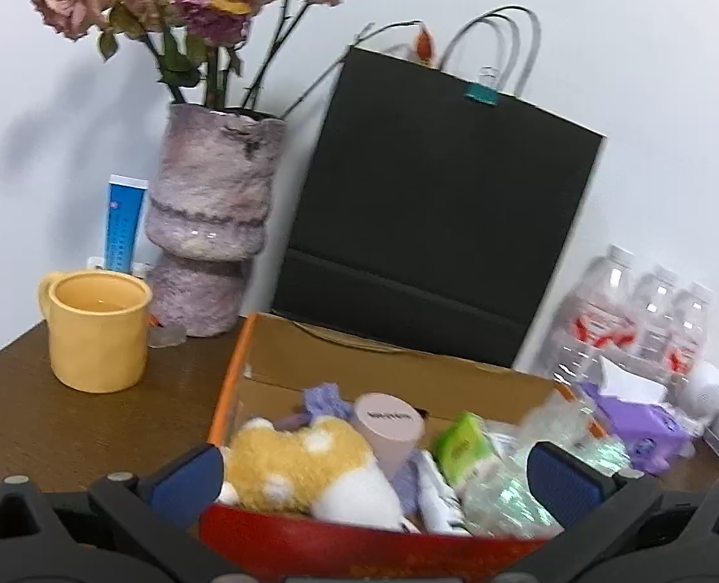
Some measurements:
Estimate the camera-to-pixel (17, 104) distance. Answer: Approximately 0.534 m.
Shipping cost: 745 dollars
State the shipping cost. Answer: 745 dollars
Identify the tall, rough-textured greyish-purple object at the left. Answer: It is a vase with flowers in it.
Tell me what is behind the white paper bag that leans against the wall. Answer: The paper bag leaning against the wall is black, not white, and behind it is the pale wall.
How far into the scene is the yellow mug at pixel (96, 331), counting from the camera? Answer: Approximately 0.344 m.
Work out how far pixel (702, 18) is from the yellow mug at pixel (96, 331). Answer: Approximately 0.775 m.
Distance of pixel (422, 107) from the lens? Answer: Approximately 0.409 m.
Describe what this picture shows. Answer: A robot gripper faces a dark table holding an open box of assorted items, including a plush toy, with a mug, a vase of flowers, a large paper bag and plastic bottles around it.
